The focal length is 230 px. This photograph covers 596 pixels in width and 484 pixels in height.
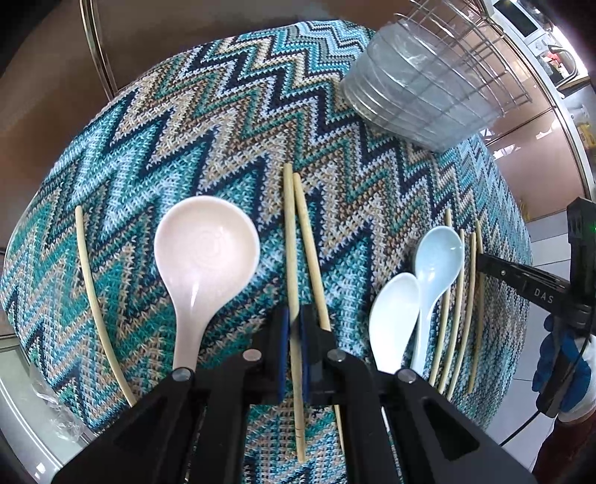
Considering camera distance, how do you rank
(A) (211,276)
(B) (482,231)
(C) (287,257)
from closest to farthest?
(A) (211,276) < (C) (287,257) < (B) (482,231)

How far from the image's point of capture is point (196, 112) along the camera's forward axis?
12.4cm

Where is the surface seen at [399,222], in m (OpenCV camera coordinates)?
(0.079, -0.021, 0.159)

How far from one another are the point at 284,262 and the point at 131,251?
86 millimetres

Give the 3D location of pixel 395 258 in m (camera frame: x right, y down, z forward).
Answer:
(0.071, 0.006, 0.152)

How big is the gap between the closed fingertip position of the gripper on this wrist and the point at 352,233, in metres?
0.061

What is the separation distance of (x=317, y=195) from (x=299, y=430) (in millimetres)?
148

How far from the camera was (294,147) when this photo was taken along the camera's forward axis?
14.2 centimetres

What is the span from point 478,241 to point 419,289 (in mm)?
144

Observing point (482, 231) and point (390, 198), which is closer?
point (390, 198)

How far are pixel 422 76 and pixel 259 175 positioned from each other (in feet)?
0.436

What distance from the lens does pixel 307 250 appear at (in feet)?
0.424

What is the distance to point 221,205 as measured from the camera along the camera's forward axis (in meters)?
0.095

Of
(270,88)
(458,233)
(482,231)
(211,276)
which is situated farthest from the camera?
(482,231)

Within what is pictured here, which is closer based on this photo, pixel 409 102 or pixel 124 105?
pixel 124 105

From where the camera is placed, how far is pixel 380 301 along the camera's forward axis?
0.124 metres

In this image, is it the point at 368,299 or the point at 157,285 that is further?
the point at 368,299

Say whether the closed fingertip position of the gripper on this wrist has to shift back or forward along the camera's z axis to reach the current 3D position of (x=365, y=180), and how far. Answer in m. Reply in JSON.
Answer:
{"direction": "forward", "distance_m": 0.025}

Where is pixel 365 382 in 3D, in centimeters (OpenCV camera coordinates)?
(2.2, 4.2, 6.1)

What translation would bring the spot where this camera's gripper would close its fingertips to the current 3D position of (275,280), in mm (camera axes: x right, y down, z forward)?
(-11, -19, -7)

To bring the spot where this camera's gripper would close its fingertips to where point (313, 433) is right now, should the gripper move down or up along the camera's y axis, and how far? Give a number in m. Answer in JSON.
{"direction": "down", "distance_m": 0.083}

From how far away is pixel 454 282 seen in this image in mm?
172

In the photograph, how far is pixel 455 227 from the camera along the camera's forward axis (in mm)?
185

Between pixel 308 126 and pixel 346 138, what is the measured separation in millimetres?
32

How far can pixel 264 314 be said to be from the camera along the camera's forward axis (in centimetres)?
11.9

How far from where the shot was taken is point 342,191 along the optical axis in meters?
0.147

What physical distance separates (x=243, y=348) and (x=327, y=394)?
6.2 cm
